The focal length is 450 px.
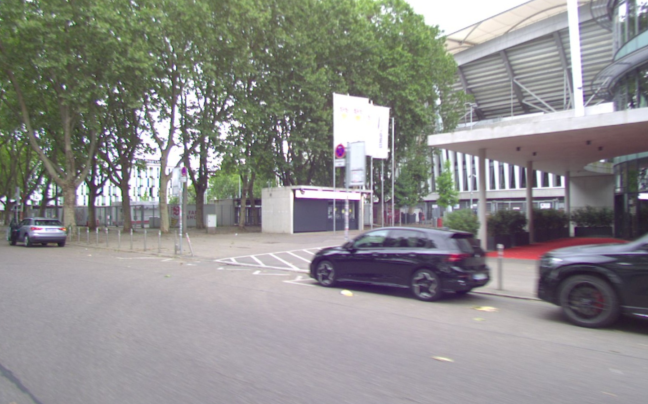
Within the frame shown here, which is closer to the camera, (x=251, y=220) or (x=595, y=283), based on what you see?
(x=595, y=283)

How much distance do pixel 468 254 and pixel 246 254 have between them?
12.8m

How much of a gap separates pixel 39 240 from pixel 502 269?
75.5ft

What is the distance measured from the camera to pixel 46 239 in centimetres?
2354

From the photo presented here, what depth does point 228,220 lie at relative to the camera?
5382 centimetres

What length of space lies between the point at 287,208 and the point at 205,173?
13.8 metres

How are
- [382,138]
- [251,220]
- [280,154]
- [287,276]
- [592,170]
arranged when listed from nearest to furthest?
1. [287,276]
2. [592,170]
3. [382,138]
4. [280,154]
5. [251,220]

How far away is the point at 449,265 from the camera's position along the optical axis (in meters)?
8.42

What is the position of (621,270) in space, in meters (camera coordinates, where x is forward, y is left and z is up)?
(6.38, -4.24, -0.95)

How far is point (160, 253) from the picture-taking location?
21.0 m

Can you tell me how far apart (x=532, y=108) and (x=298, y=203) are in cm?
5733

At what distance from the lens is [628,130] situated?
14482mm

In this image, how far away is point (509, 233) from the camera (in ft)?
68.9

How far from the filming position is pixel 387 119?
118 ft

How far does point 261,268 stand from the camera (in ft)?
49.0

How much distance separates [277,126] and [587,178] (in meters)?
24.0

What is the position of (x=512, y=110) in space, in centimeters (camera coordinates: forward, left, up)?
(7731, -3247, 1531)

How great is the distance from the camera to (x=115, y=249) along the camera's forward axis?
24.0m

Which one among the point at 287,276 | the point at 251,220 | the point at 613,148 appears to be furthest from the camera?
the point at 251,220

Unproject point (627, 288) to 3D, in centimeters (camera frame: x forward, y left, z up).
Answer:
(646, -439, -122)

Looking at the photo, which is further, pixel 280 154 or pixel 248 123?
pixel 280 154

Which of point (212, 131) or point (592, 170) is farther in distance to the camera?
point (212, 131)

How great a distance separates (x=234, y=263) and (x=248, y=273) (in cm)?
314
